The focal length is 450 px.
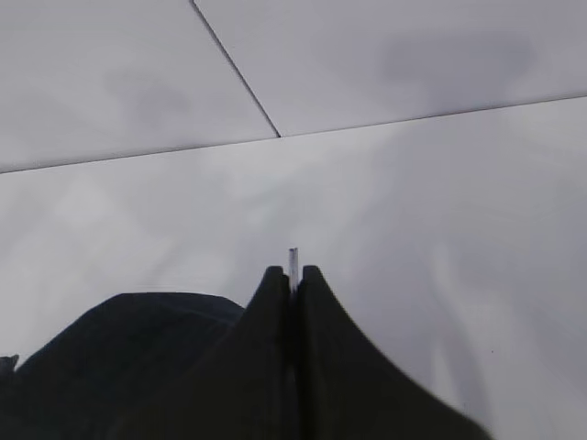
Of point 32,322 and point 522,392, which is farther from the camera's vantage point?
point 32,322

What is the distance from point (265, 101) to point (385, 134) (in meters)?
0.104

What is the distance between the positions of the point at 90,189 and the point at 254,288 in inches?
9.88

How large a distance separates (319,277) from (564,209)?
252 mm

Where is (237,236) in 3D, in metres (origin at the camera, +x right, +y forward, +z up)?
(-0.051, 0.389, -0.029)

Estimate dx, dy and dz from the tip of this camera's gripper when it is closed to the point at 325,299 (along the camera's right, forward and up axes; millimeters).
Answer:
(8, -23, 5)

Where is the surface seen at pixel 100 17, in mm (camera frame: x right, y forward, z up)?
(-131, 304, 124)

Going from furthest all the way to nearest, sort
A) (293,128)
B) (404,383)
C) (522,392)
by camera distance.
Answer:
(293,128) → (522,392) → (404,383)

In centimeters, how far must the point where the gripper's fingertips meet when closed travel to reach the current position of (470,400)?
20.0

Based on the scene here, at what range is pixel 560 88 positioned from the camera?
0.321 m

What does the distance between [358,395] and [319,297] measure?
34 mm

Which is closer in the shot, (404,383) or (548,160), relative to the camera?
(404,383)

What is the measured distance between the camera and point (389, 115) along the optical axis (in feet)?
1.220

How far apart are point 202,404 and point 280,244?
0.305m

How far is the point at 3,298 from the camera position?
467mm

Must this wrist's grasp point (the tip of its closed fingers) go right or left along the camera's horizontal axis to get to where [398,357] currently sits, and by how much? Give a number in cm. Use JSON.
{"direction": "right", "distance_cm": 6.8}

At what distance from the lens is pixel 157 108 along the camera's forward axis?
40.1 cm

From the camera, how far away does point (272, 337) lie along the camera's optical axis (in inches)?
3.29

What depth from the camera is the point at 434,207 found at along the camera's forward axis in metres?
0.331

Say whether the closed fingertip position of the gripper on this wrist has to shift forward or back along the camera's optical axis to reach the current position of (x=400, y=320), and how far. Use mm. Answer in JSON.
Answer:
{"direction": "forward", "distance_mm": 182}

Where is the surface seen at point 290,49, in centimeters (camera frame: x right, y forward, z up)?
(-0.4, 31.2, 10.7)

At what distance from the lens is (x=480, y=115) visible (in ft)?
1.151

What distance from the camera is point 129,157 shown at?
49.7 centimetres

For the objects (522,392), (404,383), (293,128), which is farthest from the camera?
(293,128)

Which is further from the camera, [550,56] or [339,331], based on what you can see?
[550,56]

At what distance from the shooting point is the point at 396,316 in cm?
30.5
